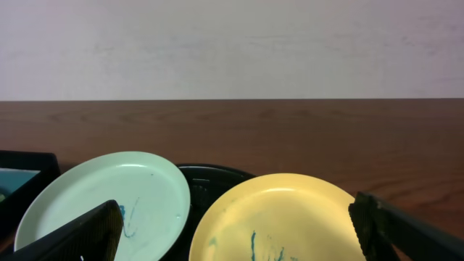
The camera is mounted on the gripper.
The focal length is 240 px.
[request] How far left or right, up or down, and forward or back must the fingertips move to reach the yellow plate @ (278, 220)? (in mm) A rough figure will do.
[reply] 54 millimeters to the right, 132 millimeters down, 128 millimeters forward
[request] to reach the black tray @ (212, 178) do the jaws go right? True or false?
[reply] false
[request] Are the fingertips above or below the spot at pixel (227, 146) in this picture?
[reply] below
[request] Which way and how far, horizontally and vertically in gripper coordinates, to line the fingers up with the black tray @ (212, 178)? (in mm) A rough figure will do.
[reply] 28 millimeters to the left, 143 millimeters down
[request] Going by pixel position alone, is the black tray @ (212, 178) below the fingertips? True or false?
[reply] false
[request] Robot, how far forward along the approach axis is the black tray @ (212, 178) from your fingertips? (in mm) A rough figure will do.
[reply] 219 millimeters
